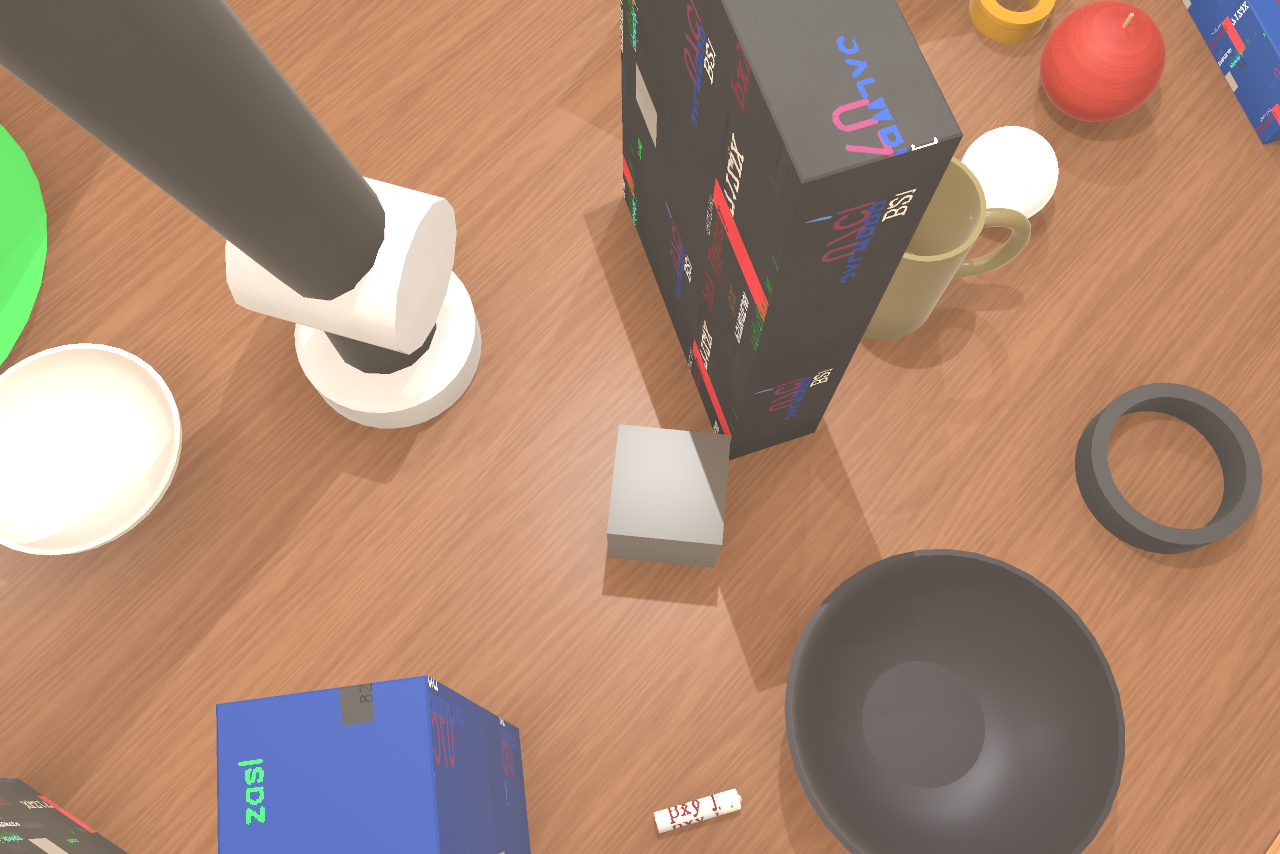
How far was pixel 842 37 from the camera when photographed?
0.356 metres

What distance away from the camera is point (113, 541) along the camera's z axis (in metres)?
0.607

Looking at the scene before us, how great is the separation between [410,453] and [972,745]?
34.5 cm

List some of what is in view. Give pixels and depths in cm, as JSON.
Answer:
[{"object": "bowl", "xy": [82, 447], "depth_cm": 62.0}, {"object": "battery", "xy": [697, 810], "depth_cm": 55.4}]

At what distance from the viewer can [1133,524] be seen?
58.9 centimetres

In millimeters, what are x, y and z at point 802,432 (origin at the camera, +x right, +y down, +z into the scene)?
(92, 3, 620)

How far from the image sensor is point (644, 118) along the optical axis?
54.3cm

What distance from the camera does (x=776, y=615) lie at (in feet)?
1.956

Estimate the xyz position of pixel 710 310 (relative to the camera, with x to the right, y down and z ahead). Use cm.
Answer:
(3.4, -5.7, 53.3)

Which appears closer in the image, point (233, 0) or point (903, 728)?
point (903, 728)

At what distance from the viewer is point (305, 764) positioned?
0.311m

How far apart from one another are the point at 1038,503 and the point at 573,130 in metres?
0.362

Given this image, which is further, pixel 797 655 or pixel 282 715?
pixel 797 655

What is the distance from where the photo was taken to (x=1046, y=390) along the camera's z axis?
639mm

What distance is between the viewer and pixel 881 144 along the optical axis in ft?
1.128

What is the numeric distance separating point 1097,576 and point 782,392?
0.719 ft

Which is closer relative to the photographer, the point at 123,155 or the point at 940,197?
the point at 123,155

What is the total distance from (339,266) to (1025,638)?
38.6cm
